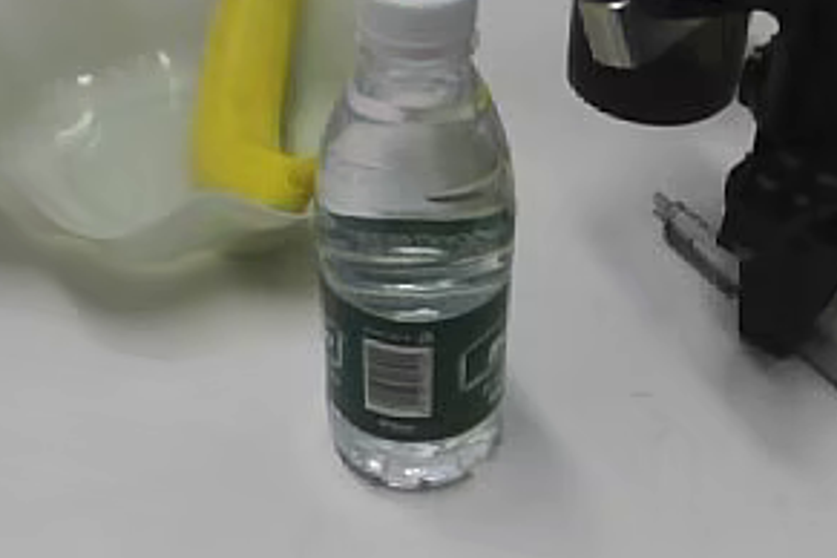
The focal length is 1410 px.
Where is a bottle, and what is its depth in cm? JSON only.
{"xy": [412, 202], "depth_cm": 38.5}
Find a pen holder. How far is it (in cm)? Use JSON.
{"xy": [700, 58], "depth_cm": 60.1}
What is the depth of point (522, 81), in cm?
63.7
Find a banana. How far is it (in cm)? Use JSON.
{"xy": [240, 159], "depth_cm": 51.6}
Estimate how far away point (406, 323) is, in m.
0.409
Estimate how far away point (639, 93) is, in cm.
60.9
